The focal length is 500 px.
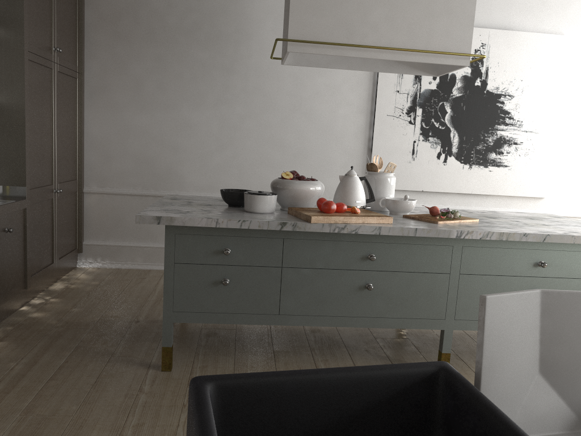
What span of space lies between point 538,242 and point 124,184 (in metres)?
2.96

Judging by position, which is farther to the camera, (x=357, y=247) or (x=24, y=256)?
(x=24, y=256)

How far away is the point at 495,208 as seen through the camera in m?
4.26

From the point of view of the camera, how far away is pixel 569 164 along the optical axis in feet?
14.0

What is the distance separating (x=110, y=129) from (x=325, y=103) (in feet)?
5.53

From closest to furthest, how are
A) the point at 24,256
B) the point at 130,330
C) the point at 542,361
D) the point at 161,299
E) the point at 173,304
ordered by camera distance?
the point at 542,361 < the point at 173,304 < the point at 130,330 < the point at 24,256 < the point at 161,299

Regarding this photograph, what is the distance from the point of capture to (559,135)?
4212mm

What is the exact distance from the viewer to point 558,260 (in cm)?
236

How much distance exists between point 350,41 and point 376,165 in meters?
0.66

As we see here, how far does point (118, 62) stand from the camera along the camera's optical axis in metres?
3.82

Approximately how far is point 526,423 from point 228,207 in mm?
1668

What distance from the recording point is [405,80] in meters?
3.99

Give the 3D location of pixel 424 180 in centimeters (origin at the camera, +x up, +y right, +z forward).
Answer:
(31, 110, 412)

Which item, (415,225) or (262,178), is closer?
(415,225)

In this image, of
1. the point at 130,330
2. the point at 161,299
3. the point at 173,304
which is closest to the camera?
the point at 173,304

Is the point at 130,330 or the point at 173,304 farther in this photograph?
the point at 130,330

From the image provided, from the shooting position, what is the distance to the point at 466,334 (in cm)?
298

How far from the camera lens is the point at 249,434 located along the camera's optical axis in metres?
0.98

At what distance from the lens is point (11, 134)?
283 centimetres

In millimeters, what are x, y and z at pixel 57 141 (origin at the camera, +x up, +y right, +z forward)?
(514, -1568, 3387)

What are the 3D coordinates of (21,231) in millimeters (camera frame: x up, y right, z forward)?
(-80, -1538, 2880)

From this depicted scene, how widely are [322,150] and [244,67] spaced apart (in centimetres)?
89

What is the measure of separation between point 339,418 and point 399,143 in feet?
10.8
